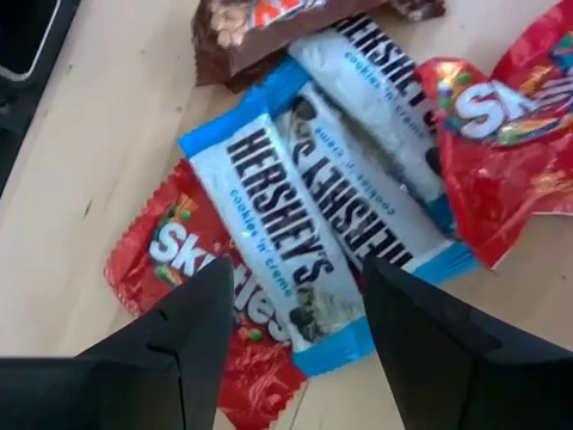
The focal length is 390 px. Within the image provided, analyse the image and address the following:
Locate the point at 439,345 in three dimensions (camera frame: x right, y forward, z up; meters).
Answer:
(0.028, 0.071, -0.024)

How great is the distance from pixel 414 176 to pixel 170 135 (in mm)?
92

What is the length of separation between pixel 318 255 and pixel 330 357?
0.032 metres

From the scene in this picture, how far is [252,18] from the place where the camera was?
12.3 cm

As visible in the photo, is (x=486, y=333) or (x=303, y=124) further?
(x=303, y=124)

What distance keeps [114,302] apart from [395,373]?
0.107 m

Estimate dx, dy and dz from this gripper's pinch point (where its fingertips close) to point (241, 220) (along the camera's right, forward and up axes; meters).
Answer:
(-0.021, 0.014, 0.016)

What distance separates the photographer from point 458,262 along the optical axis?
11.8 cm

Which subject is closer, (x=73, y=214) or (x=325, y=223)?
(x=325, y=223)

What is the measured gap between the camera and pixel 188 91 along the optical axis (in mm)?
151

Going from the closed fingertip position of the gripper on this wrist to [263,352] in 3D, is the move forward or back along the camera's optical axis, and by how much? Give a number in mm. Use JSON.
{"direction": "forward", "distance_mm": 19}

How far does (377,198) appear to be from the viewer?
12.0 cm

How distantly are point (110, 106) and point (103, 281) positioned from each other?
71mm

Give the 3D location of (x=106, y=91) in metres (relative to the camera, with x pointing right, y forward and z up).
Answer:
(-0.075, 0.157, 0.051)

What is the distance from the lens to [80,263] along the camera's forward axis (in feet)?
0.492

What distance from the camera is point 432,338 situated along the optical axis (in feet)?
0.241

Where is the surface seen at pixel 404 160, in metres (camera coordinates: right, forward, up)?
(0.036, 0.120, 0.017)

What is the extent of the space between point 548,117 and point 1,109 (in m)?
0.199

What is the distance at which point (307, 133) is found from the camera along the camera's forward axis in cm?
12.8

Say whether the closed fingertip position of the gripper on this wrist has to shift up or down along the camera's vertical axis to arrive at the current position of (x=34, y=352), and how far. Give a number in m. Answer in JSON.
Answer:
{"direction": "down", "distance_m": 0.037}

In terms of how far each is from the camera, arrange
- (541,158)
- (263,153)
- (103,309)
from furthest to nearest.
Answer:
(103,309)
(263,153)
(541,158)

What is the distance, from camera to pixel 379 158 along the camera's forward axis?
0.123 m

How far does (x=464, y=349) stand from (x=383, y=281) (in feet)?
0.098

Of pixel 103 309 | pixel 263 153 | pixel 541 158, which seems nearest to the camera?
pixel 541 158

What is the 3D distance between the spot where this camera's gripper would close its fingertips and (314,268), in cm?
0.9

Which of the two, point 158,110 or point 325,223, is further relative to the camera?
point 158,110

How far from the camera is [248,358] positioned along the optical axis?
129mm
